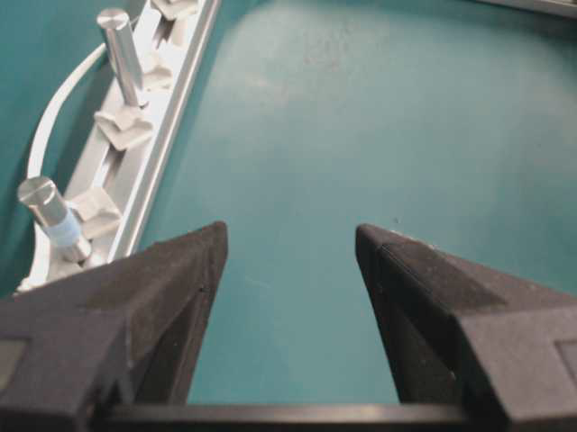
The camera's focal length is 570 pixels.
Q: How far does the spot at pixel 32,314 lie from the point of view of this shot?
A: 3.8 inches
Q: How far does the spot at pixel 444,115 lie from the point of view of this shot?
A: 12.7 inches
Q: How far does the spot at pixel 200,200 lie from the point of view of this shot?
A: 11.5 inches
